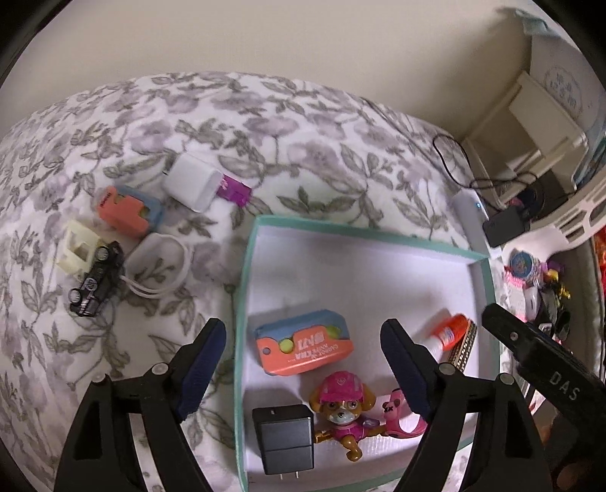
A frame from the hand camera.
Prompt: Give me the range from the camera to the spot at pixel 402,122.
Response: ~36.7 cm

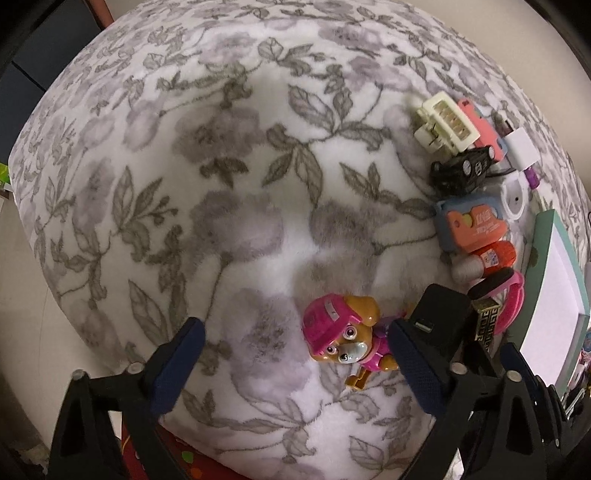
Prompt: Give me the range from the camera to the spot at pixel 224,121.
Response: ~15.7 cm

